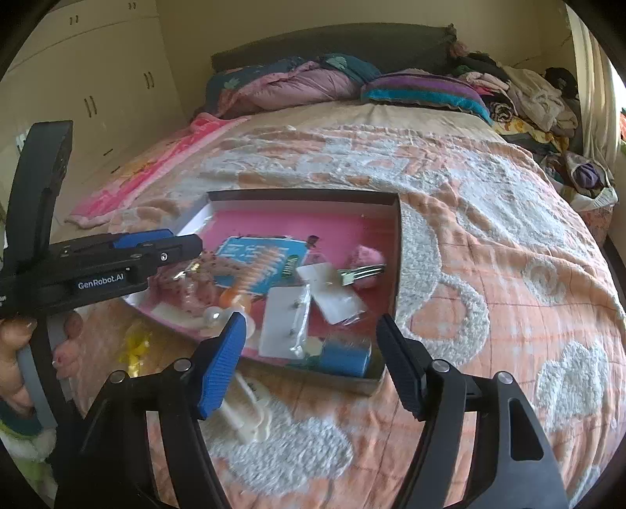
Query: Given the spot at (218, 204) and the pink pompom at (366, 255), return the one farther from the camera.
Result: the spot at (218, 204)
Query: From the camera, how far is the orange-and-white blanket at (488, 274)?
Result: 20.5 centimeters
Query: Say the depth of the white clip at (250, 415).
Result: 14.3 centimeters
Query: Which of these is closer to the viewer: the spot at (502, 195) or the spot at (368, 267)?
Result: the spot at (368, 267)
